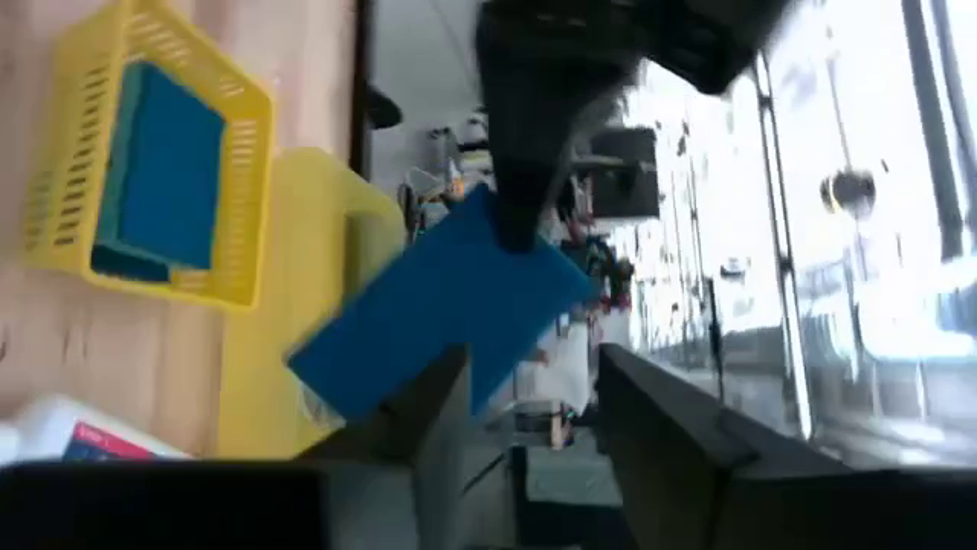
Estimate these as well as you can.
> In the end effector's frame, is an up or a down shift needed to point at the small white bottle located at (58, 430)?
It's down.
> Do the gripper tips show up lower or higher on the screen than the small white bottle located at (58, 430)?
The gripper tips are higher in the 2D image.
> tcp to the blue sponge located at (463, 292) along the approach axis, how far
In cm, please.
Still 7.8cm.
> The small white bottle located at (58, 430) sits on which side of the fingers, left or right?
Left.
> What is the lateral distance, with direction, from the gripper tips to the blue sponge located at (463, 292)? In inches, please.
Approximately 0.8in to the left.
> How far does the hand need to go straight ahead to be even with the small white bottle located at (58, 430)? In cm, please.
About 8.6cm.
